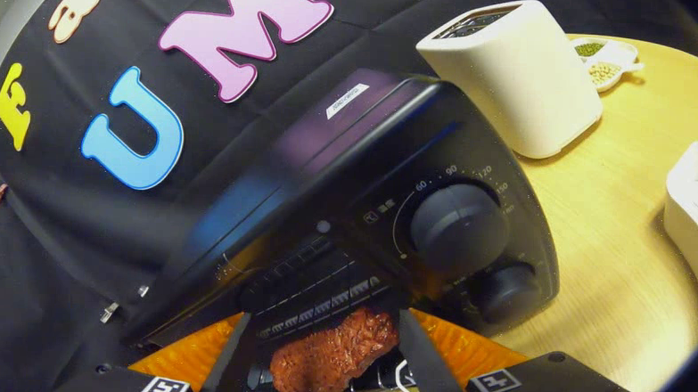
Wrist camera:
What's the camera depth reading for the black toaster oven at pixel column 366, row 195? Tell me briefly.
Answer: Depth: 9.8 cm.
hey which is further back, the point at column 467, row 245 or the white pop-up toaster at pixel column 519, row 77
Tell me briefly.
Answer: That's the white pop-up toaster at pixel column 519, row 77.
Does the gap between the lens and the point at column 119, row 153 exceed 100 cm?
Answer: no
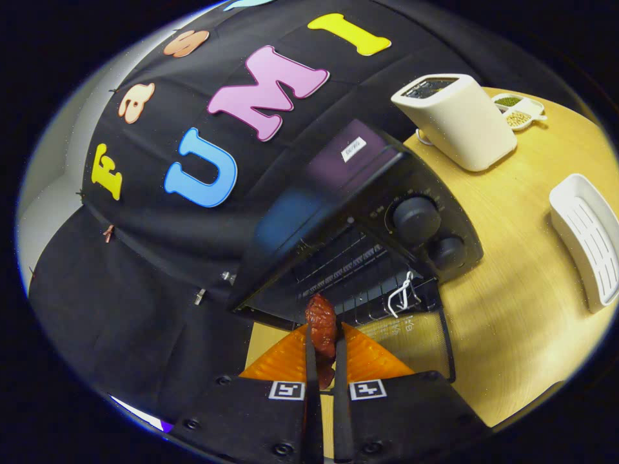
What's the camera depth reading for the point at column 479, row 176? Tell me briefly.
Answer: Depth: 24.6 cm.
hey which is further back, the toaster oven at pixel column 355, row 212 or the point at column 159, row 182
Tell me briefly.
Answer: That's the point at column 159, row 182.
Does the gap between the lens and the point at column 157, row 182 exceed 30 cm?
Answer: yes
